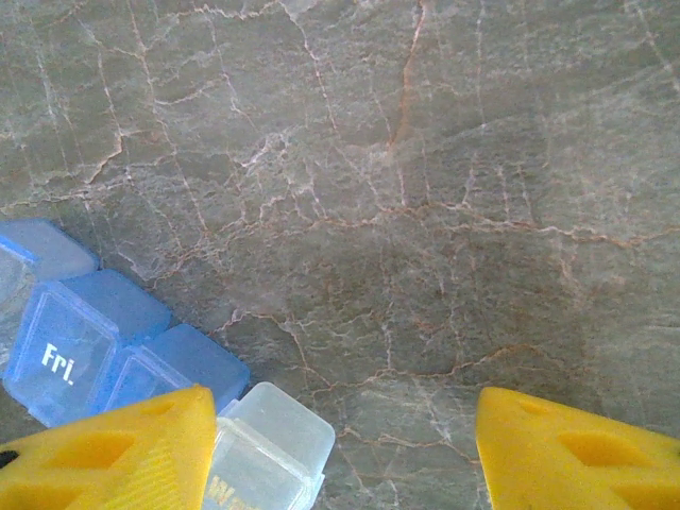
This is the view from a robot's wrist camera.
Determine whether the spot at (664, 170) is positioned at a distance of less than 6 inches from the camera. (yes/no)
Answer:
Yes
From the camera's viewpoint, is the spot at (100, 448) closer in than the spot at (128, 400)? (yes/no)
Answer:
Yes
is the spot at (55, 456) closer than 6 inches to the camera
(yes/no)
Answer:
Yes
How far is the spot at (634, 457) from me, looking through this camera?
Answer:
2.6 inches
